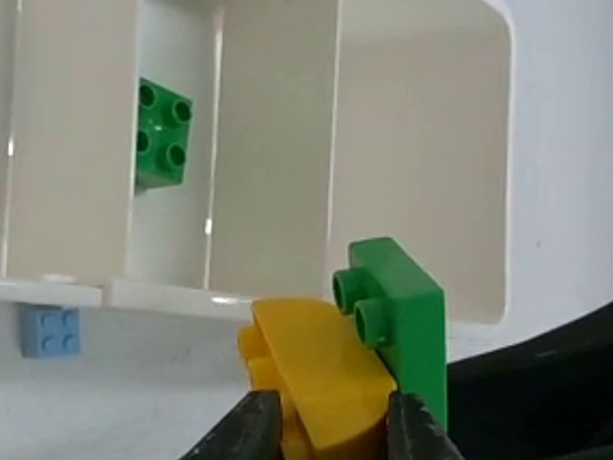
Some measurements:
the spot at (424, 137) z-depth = 14.9 inches
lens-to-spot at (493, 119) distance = 14.2 inches
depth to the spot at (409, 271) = 6.3 inches
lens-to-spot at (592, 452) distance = 6.5 inches
